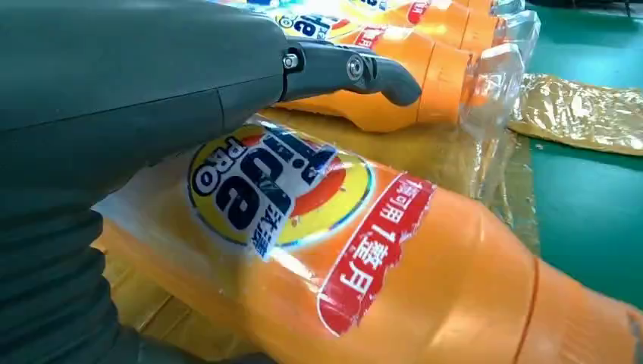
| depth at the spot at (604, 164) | 150 millimetres |
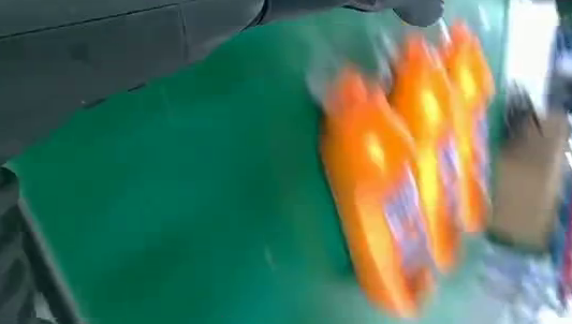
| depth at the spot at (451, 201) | 486 millimetres |
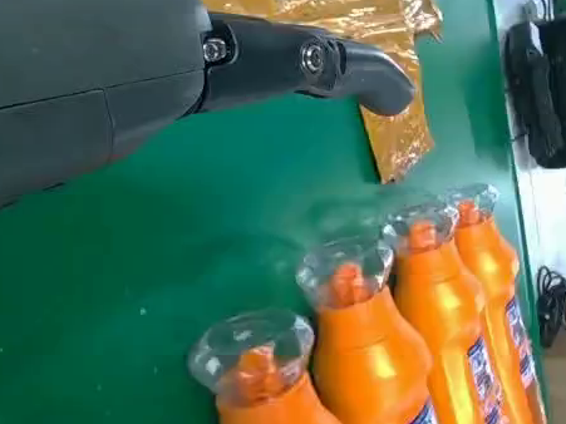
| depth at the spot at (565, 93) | 874 millimetres |
